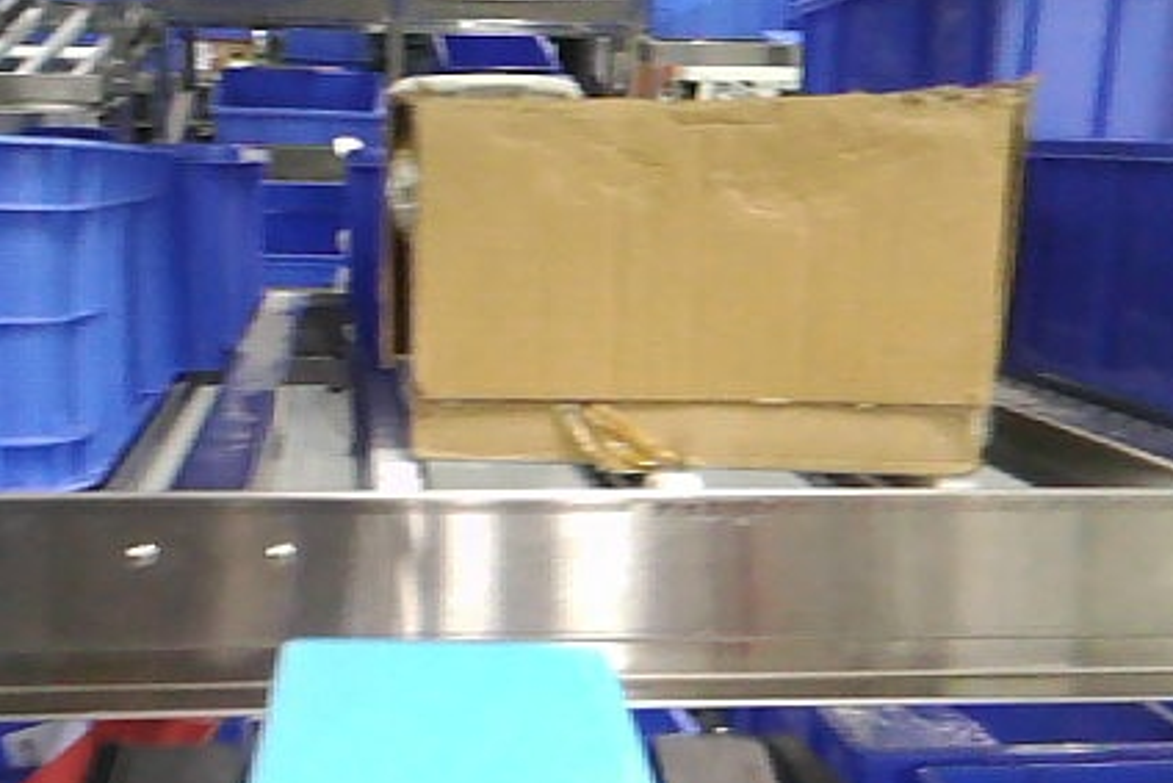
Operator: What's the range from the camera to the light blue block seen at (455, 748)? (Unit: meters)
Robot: about 0.099 m
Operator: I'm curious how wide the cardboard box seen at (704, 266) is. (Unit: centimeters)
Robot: about 18.7 cm
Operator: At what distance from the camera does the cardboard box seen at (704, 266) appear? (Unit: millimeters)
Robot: about 711 mm
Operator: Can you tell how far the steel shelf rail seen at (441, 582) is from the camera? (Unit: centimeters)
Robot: about 60.6 cm
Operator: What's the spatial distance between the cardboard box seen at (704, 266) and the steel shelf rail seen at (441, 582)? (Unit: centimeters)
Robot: about 23.2 cm
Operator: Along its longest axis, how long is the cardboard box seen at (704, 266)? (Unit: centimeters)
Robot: about 34.4 cm
